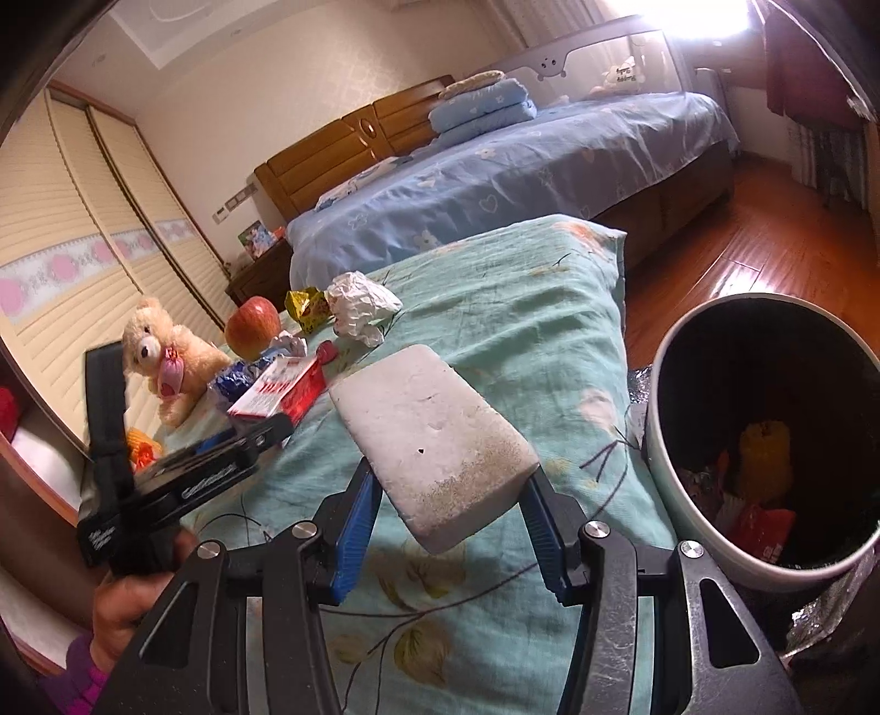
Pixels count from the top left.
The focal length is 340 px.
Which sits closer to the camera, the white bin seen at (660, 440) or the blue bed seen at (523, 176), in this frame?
the white bin

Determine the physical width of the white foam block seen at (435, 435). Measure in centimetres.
4.5cm

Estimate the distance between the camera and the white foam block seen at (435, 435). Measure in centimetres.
11.2cm

